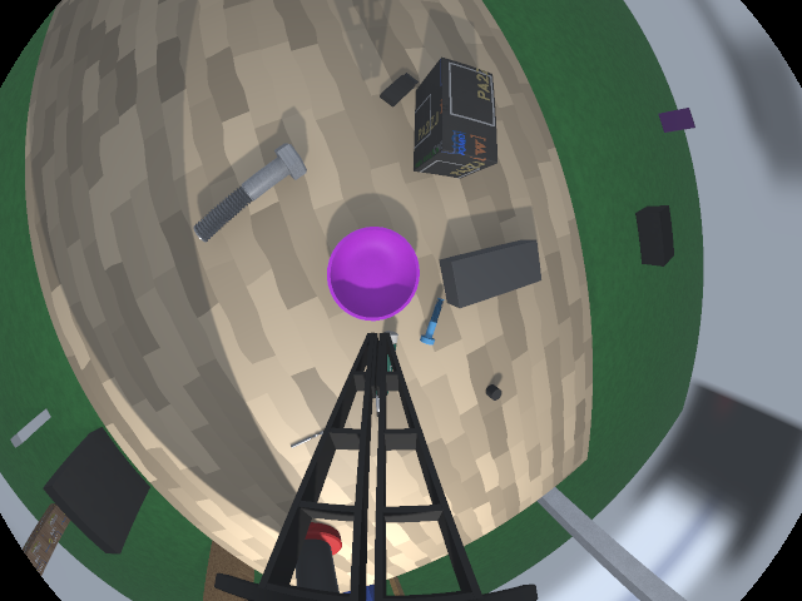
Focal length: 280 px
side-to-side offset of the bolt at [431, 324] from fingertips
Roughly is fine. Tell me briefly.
Looks like 45 millimeters right.

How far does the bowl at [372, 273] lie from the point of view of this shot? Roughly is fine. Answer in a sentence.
It's roughly 264 millimeters from the lens.

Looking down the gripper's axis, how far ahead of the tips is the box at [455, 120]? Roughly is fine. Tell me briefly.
Looks like 131 millimeters.

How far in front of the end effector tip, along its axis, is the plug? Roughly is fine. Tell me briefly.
Around 199 millimeters to go.

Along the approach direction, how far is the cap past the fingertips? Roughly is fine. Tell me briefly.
93 millimeters forward.

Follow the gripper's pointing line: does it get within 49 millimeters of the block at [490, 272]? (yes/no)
No.

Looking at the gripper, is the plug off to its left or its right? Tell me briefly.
Confirmed: right.

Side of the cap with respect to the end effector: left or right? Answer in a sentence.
Pretty sure it's right.

